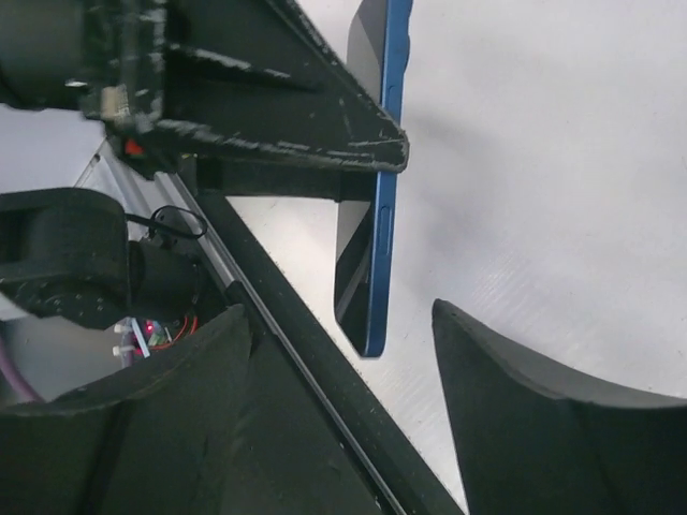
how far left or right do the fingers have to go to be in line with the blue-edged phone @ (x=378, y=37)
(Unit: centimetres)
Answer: Estimate: 1.3 centimeters to the right.
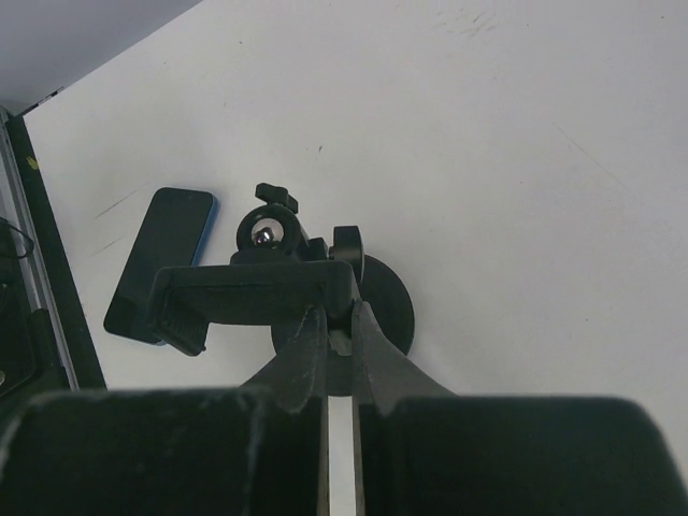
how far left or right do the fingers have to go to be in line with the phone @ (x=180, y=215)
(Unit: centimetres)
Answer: Estimate: 15.4 centimeters to the left.
